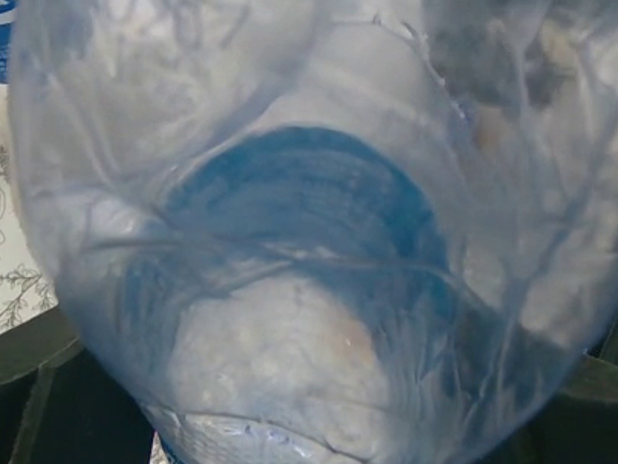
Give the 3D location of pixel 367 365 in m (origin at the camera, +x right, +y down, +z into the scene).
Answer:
(0.008, 0.019, 0.087)

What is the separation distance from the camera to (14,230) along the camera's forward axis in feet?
1.04

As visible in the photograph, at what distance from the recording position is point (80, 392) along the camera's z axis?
0.08m

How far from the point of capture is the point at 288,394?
8.7 centimetres

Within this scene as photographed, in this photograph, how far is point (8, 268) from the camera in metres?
0.31

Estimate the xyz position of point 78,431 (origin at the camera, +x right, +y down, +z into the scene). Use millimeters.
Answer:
(-31, 27, 81)

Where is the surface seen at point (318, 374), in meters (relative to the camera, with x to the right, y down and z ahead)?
(0.001, 0.020, 0.087)

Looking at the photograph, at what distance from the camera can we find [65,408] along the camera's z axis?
0.252 feet

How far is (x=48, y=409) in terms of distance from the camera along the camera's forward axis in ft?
0.24

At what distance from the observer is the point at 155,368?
9.2 cm

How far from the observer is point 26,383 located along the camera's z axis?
0.228 feet

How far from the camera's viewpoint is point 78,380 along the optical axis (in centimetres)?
8.1
